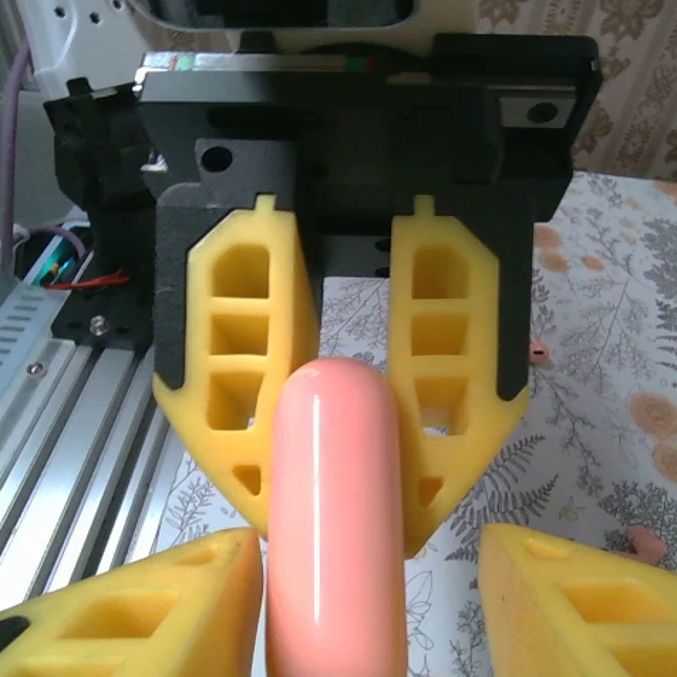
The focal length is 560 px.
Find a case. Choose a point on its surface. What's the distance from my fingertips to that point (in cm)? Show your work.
Where the fingertips would meet: pixel (371, 552), depth ≈ 9.3 cm
Case: pixel (332, 512), depth ≈ 8.1 cm
Forward = object depth - fingertip depth = 8.1 - 9.3 = -1.2 cm
Right of the fingertips ≈ -0.6 cm
Down from the fingertips ≈ -1.0 cm
Total distance = √(forward² + right² + down²) = √((-1.2)² + (-0.6)² + (-1.0)²) = 1.7 cm
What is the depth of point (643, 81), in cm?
65.2
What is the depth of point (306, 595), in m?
0.08
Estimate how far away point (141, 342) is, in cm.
39.6
